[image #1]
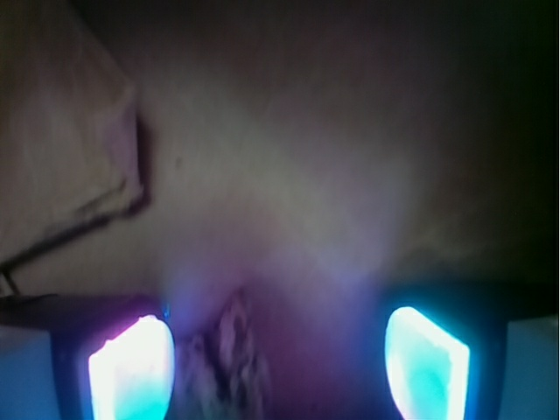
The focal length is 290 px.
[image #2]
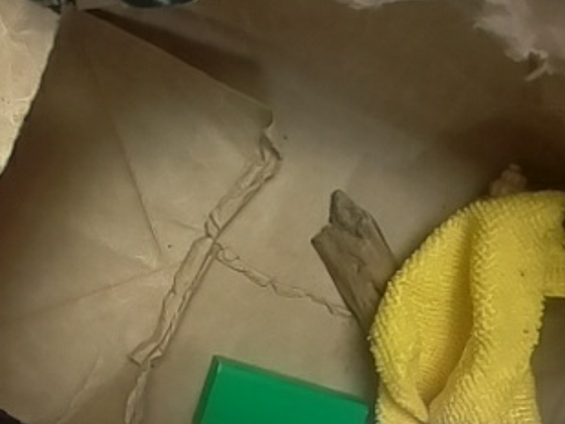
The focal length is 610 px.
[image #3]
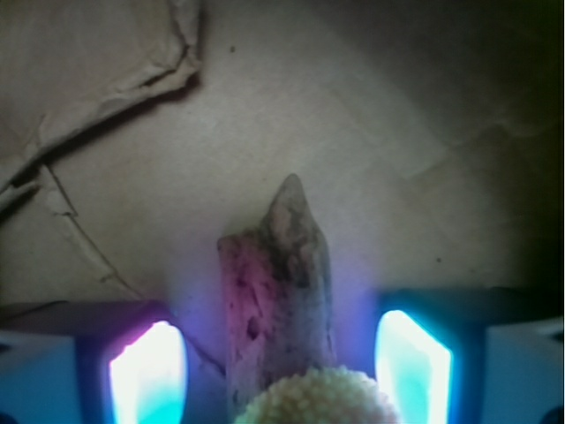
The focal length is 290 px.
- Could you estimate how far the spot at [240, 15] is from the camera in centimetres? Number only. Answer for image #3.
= 6.2
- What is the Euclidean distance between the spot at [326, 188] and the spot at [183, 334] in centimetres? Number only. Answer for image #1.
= 4.5
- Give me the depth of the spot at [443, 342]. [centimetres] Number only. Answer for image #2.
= 22.3
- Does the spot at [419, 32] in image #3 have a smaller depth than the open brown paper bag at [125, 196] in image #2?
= Yep.
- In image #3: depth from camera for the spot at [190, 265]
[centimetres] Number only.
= 6.4
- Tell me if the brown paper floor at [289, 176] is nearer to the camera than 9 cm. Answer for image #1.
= Yep.
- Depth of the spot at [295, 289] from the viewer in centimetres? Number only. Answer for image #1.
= 6.4
